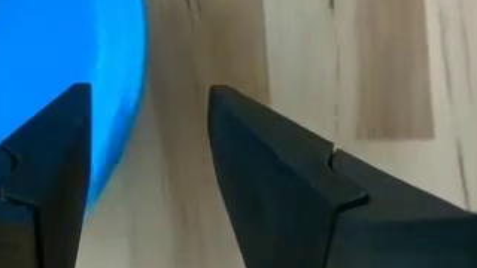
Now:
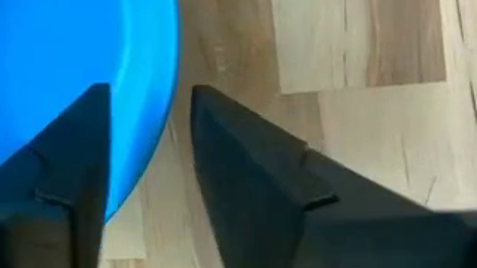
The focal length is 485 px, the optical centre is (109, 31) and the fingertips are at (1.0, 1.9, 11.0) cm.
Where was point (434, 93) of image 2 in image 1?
[421, 150]
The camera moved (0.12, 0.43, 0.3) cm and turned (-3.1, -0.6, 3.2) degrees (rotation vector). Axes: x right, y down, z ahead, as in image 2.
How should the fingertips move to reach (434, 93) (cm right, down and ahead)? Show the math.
Same point in image 1: (421, 150)
Lens distortion: small, but the shift is too small to rely on once the turn is undone
Depth by eye ≈ 14.0 cm
Right of the camera = (x - centre x) × depth / focal length = (434 - 109) × 14.0 / 485 = 9.4 cm
Down from the camera = (y - centre y) × depth / focal length = (93 - 31) × 14.0 / 485 = 1.8 cm
Offset = (right, down, depth) - fingertips = (9.4, 1.8, 14.0) - (1.0, 1.9, 11.0) = (8.4, -0.1, 3.0) cm
Between the fingers? no
